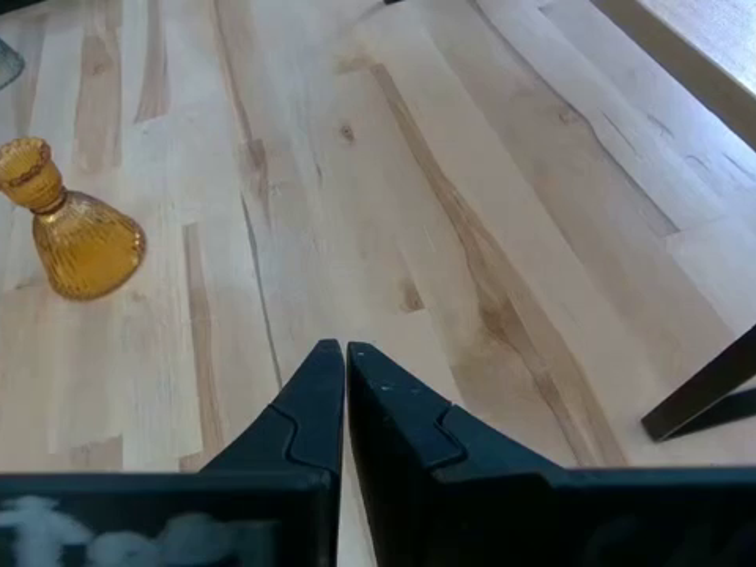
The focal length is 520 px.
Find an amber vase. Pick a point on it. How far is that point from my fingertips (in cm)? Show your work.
Where the fingertips would meet: at (353, 371), depth: about 10.9 cm
Amber vase: at (88, 238), depth: about 31.3 cm
Ahead = object depth - fingertip depth = 31.3 - 10.9 = 20.4 cm
Right of the fingertips: about -14.2 cm
Down from the fingertips: about -4.6 cm
Distance = sqrt(ahead^2 + right^2 + down^2) = sqrt(20.4^2 + (-14.2)^2 + (-4.6)^2) = 25.3 cm
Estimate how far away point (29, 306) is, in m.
0.335
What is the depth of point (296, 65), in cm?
42.4
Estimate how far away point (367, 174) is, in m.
0.343
